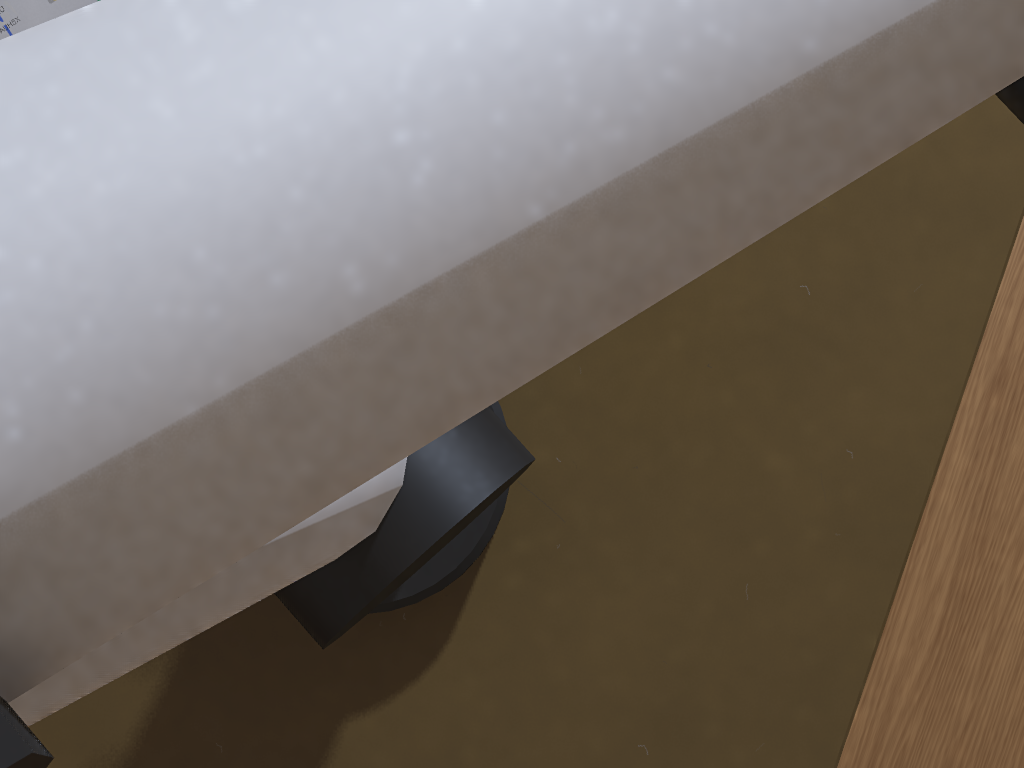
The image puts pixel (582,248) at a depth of 9.6 inches.
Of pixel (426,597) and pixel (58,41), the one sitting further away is pixel (426,597).
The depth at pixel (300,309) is 8.4 inches.
